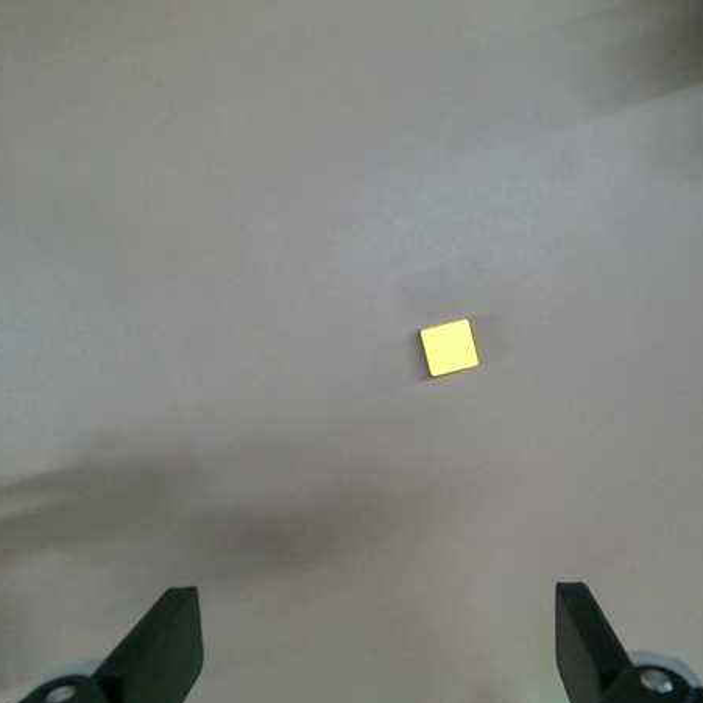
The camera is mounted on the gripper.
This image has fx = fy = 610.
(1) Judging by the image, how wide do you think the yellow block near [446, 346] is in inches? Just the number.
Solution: 2.2
